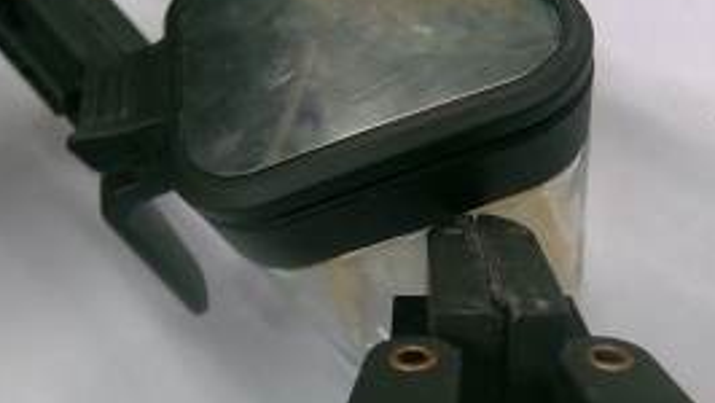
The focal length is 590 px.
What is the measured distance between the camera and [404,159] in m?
0.10

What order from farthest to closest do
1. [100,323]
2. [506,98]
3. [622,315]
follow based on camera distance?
[100,323]
[622,315]
[506,98]

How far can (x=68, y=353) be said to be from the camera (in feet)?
0.66

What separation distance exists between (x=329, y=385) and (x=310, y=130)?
0.09 metres

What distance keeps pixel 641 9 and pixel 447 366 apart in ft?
0.64

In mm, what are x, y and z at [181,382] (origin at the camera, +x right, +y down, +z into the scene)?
(-52, 55, 180)

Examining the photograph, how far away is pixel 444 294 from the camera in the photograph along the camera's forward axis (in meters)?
0.08

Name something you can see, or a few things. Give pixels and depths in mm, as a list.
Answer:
- black lid [372,63]: 90 mm

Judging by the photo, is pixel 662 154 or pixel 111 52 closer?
pixel 111 52

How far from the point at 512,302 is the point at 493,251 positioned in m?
0.01

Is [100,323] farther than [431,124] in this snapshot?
Yes

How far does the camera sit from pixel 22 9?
13.8 centimetres

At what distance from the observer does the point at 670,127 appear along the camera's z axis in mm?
177

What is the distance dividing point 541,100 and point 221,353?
5.10 inches

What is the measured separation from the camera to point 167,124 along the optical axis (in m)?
0.12

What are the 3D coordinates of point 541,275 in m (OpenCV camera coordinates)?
(0.026, 0.010, 0.079)

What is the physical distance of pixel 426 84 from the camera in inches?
3.38

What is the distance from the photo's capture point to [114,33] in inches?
5.57
